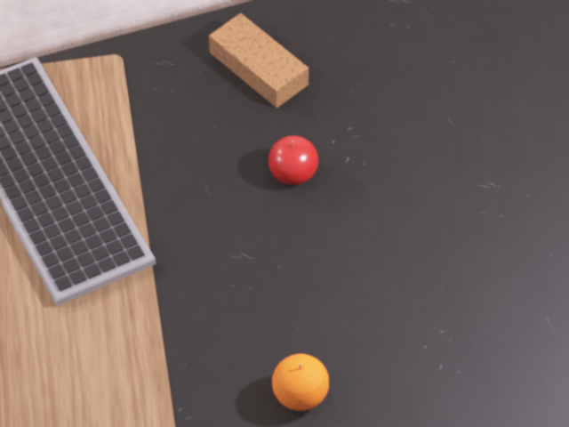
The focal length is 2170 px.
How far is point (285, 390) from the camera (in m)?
2.44
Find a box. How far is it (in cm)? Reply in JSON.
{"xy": [259, 60], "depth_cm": 274.3}
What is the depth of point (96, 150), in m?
2.70
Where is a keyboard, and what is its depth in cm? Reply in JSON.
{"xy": [60, 191], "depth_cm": 264.7}
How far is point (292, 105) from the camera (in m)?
2.74
